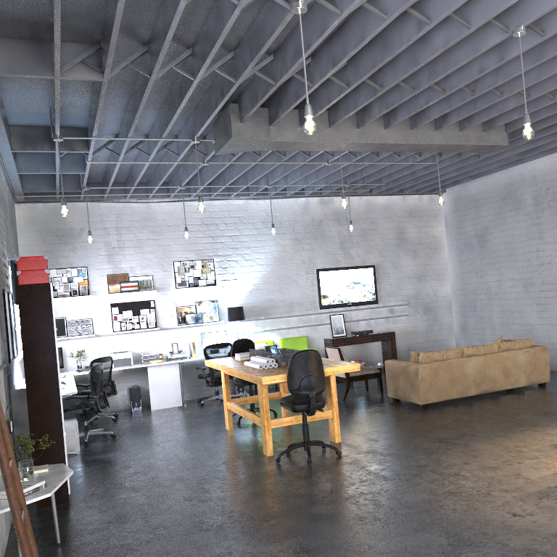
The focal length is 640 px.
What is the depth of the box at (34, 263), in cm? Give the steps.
Edge pixels: (16, 264), (47, 262)
Physical span ≈ 28.9 cm
Span in the image = √((47 − 16)² + (264 − 262)²) = 31 px
Distance = focal length × physical span ÷ span in the image = 640 × 28.9 ÷ 31 = 596.6 cm
